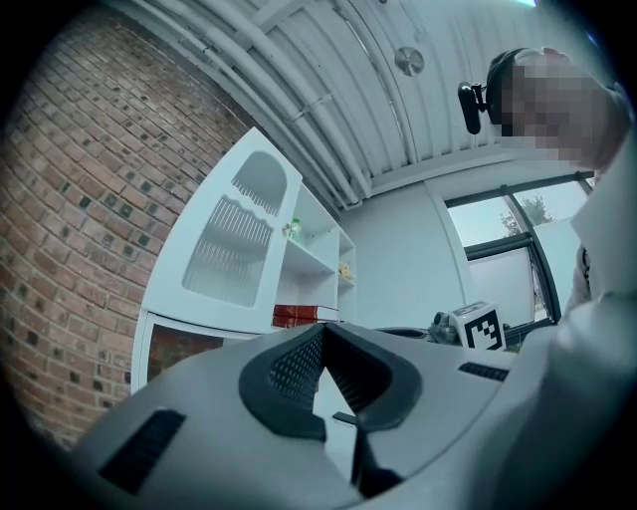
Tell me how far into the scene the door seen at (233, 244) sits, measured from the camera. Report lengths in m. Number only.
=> 0.351
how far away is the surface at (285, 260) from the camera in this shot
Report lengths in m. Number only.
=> 0.719
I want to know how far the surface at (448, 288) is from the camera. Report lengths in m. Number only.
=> 0.905
